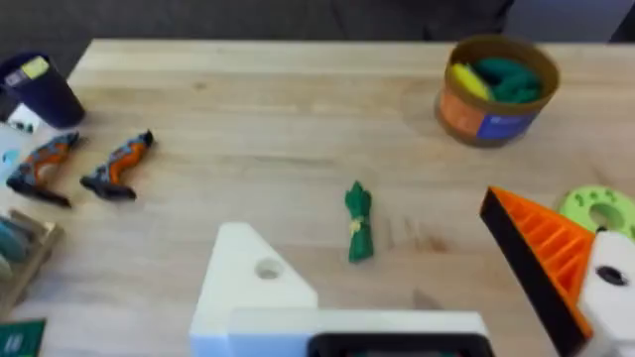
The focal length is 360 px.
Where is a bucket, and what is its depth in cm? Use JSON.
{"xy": [483, 122], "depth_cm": 46.6}
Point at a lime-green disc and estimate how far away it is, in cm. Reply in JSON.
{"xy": [596, 206], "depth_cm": 44.5}
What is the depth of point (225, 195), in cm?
49.2
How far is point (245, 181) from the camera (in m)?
0.504
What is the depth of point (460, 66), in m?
0.482
